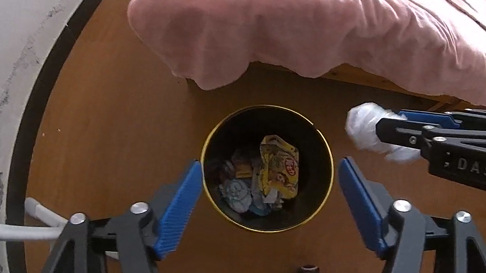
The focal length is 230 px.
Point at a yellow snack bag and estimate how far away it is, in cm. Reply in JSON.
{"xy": [278, 173], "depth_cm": 52.7}
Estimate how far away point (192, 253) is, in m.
0.499
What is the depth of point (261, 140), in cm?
56.9
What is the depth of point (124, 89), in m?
0.667
